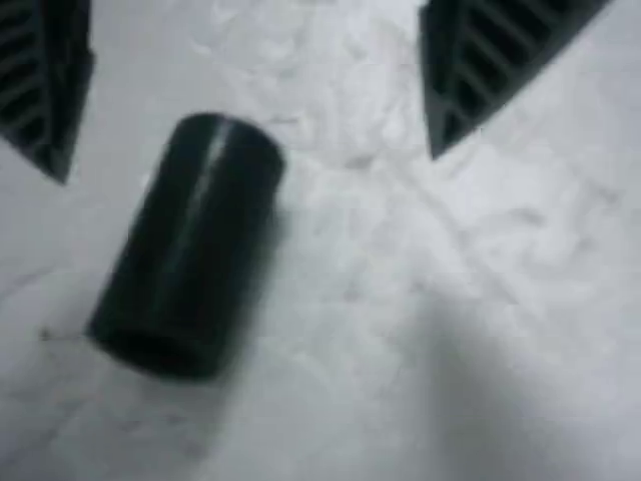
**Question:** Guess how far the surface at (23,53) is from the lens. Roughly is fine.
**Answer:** Roughly 9 cm from the viewpoint.

